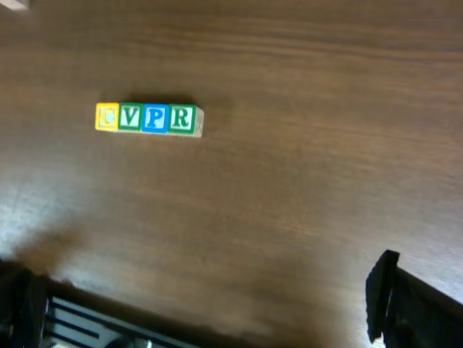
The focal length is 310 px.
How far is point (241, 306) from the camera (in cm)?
34.5
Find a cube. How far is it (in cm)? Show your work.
Pixel: (107, 109)
Edge pixels: (107, 102), (107, 130)
Apparent span = 130 - 102 = 28 px
Actual span ≈ 3.1 cm
Distance = focal length · actual span / apparent span = 310 · 3.1 / 28 = 34.3 cm
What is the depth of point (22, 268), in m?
0.442
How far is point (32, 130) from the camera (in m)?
0.429
